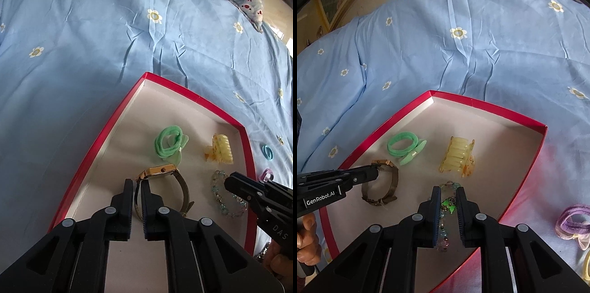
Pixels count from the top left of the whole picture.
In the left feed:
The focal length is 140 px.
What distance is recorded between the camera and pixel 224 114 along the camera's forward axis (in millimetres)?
221

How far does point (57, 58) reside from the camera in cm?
22.8

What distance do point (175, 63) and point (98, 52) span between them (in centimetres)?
19.1

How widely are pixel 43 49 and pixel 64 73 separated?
0.541 ft

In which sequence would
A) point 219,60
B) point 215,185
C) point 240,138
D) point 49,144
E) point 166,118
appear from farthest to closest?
point 219,60 → point 240,138 → point 166,118 → point 215,185 → point 49,144

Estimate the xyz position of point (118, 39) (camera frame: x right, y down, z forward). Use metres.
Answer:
(-0.064, -0.268, 0.265)

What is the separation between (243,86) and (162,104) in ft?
1.145

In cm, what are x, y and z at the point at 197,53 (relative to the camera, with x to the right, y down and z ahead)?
(15.2, -26.7, 31.6)

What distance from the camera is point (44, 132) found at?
13.7cm

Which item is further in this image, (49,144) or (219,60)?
(219,60)

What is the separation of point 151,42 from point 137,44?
0.038 m

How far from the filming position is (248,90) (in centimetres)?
34.5

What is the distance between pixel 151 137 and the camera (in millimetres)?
167

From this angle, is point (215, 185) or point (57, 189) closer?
point (57, 189)

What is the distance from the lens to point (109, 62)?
26.4 centimetres

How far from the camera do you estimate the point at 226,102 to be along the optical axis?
0.264m

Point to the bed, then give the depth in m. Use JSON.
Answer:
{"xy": [52, 79], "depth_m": 0.192}

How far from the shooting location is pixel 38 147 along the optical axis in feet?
0.408
